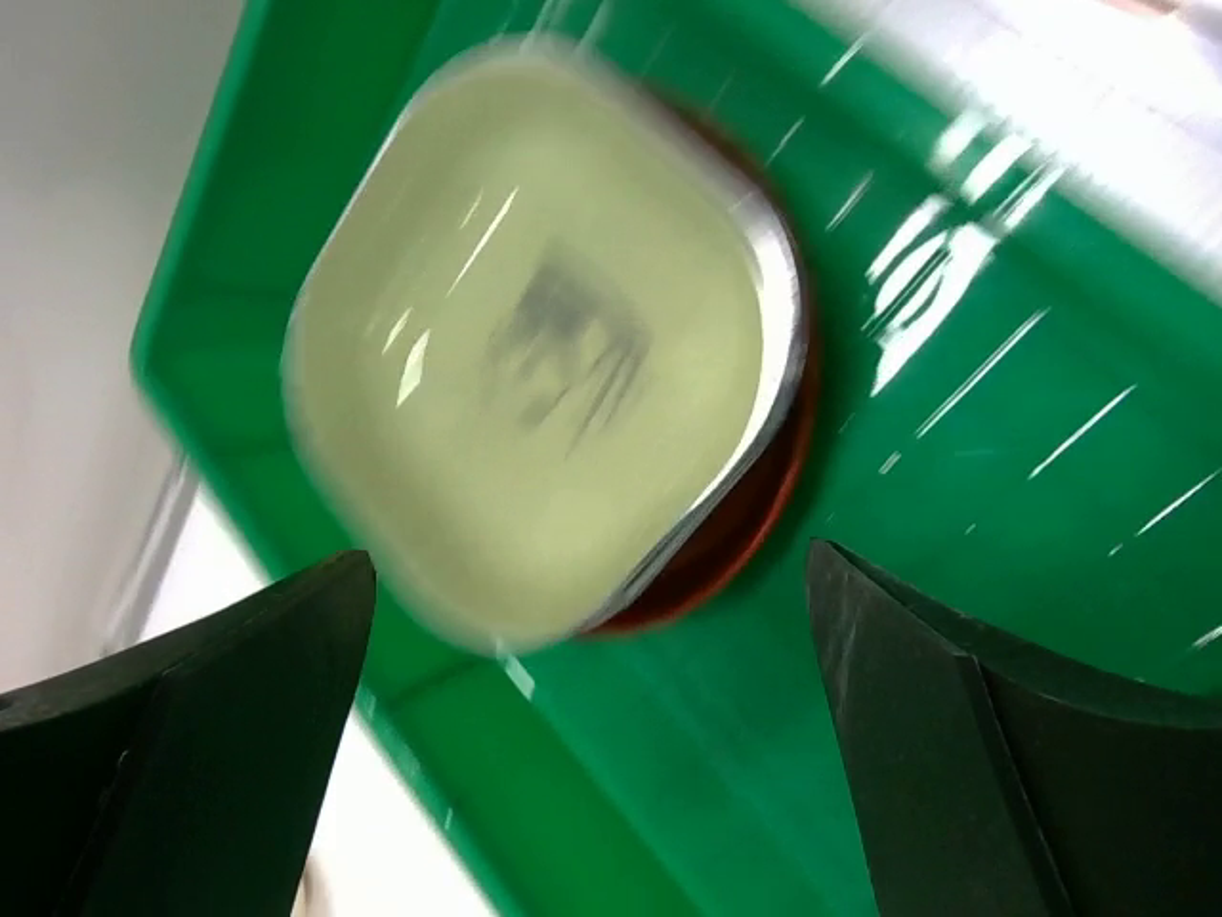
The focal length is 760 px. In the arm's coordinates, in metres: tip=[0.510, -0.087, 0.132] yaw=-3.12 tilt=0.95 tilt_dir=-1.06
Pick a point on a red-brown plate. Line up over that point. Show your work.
Red-brown plate: at (764, 520)
Where the gripper would land: (694, 529)
Offset right in the image ≈ 0.005 m
Offset up in the image ≈ -0.002 m
Image right, in the arm's axes = (cos(yaw), sin(yaw)) = (cos(-3.12), sin(-3.12)) = (-1.000, -0.022)
Image up, in the arm's axes = (-sin(yaw), cos(yaw)) = (0.022, -1.000)
Move = offset right × image right + offset up × image up = 0.005 × (-1.000, -0.022) + (-0.002) × (0.022, -1.000) = (-0.005, 0.002) m
New position = tip + move = (0.510, -0.087) + (-0.005, 0.002) = (0.505, -0.085) m
Distance to move = √((-0.005)² + 0.002²) = 0.005 m
Lined up before moving (within 0.02 m)? 0.005 < 0.02, so yes
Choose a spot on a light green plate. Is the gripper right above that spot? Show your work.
Light green plate: at (535, 323)
Where the gripper would land: (694, 529)
Offset right in the image ≈ -0.065 m
Offset up in the image ≈ 0.056 m
Image right, in the arm's axes = (cos(yaw), sin(yaw)) = (cos(-3.12), sin(-3.12)) = (-1.000, -0.022)
Image up, in the arm's axes = (-sin(yaw), cos(yaw)) = (0.022, -1.000)
Move = offset right × image right + offset up × image up = -0.065 × (-1.000, -0.022) + 0.056 × (0.022, -1.000) = (0.066, -0.055) m
New position = tip + move = (0.510, -0.087) + (0.066, -0.055) = (0.576, -0.142) m
Distance to move = √(0.066² + (-0.055)²) = 0.086 m
Lined up (within 0.02 m)? 0.086 ≥ 0.02, so no
